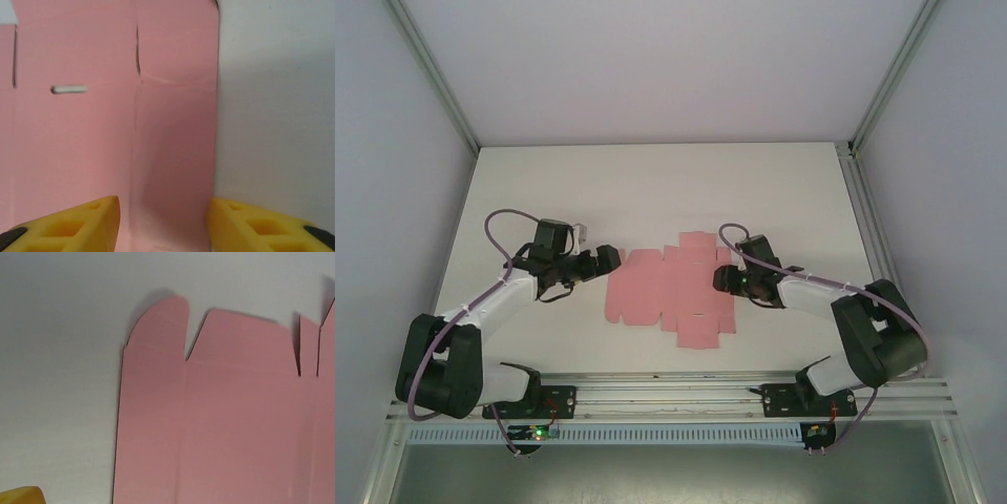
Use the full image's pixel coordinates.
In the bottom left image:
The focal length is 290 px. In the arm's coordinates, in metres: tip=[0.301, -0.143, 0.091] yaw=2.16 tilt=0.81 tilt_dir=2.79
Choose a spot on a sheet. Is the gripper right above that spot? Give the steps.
Sheet: pixel (245, 453)
Going straight down, the gripper lands at: (101, 458)
Gap right in the picture ≈ 0.111 m
Gap up in the picture ≈ -0.013 m
Picture right, in the arm's axes = (cos(yaw), sin(yaw)) = (cos(2.16), sin(2.16)) = (-0.556, 0.831)
Picture up, in the arm's axes = (-sin(yaw), cos(yaw)) = (-0.831, -0.556)
Move = gap right × picture right + gap up × picture up = 0.111 × (-0.556, 0.831) + (-0.013) × (-0.831, -0.556) = (-0.051, 0.099) m
New position = tip + move = (0.301, -0.143) + (-0.051, 0.099) = (0.250, -0.044) m
Distance to move = √((-0.051)² + 0.099²) = 0.111 m
Lined up (within 0.02 m)? 0.111 ≥ 0.02, so no
